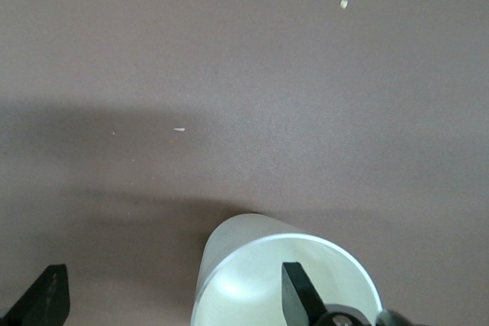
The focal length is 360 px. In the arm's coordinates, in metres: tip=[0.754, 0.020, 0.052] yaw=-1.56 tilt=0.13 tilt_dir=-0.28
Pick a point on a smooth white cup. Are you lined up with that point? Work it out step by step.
Smooth white cup: pixel (238, 322)
Going straight down, the gripper lands at: (176, 237)
Gap right in the picture ≈ 0.035 m
Gap up in the picture ≈ -0.043 m
Picture right, in the arm's axes = (cos(yaw), sin(yaw)) = (cos(-1.56), sin(-1.56)) = (0.011, -1.000)
Picture up, in the arm's axes = (-sin(yaw), cos(yaw)) = (1.000, 0.011)
Move = gap right * picture right + gap up * picture up = 0.035 * (0.011, -1.000) + (-0.043) * (1.000, 0.011) = (-0.043, -0.035) m
Goal = tip + move = (0.754, 0.020) + (-0.043, -0.035) = (0.711, -0.015) m
Distance to move = sqrt((-0.043)^2 + (-0.035)^2) = 0.055 m
Lined up (within 0.02 m)? 0.055 >= 0.02, so no
